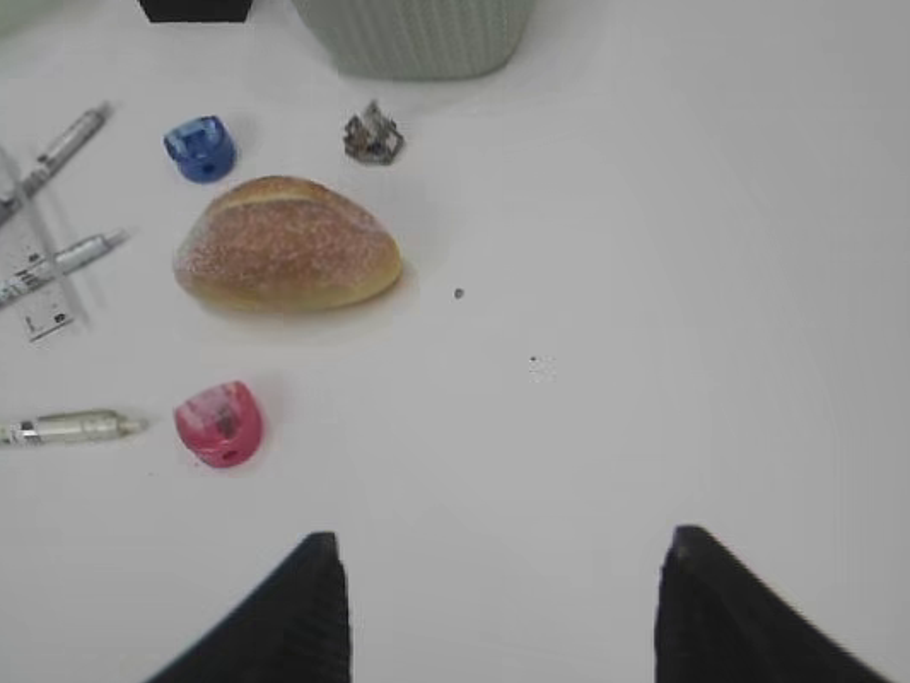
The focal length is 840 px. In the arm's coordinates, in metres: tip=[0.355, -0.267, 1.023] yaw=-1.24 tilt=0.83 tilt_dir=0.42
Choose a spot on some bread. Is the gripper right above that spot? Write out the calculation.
Bread: pixel (280, 246)
Spot straight below the gripper: (545, 672)
Gap right in the picture ≈ -0.120 m
Gap up in the picture ≈ 0.193 m
Picture right, in the arm's axes = (cos(yaw), sin(yaw)) = (cos(-1.24), sin(-1.24)) = (0.325, -0.946)
Picture up, in the arm's axes = (-sin(yaw), cos(yaw)) = (0.946, 0.325)
Move = gap right * picture right + gap up * picture up = -0.120 * (0.325, -0.946) + 0.193 * (0.946, 0.325) = (0.144, 0.176) m
Goal = tip + move = (0.355, -0.267) + (0.144, 0.176) = (0.499, -0.091) m
Distance to move = sqrt(0.144^2 + 0.176^2) = 0.227 m
Lined up (within 0.02 m)? 0.227 >= 0.02, so no
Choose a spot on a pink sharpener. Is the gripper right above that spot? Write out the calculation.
Pink sharpener: pixel (219, 426)
Spot straight below the gripper: (545, 672)
Gap right in the picture ≈ -0.154 m
Gap up in the picture ≈ 0.115 m
Picture right, in the arm's axes = (cos(yaw), sin(yaw)) = (cos(-1.24), sin(-1.24)) = (0.325, -0.946)
Picture up, in the arm's axes = (-sin(yaw), cos(yaw)) = (0.946, 0.325)
Move = gap right * picture right + gap up * picture up = -0.154 * (0.325, -0.946) + 0.115 * (0.946, 0.325) = (0.059, 0.183) m
Goal = tip + move = (0.355, -0.267) + (0.059, 0.183) = (0.414, -0.084) m
Distance to move = sqrt(0.059^2 + 0.183^2) = 0.192 m
Lined up (within 0.02 m)? 0.192 >= 0.02, so no
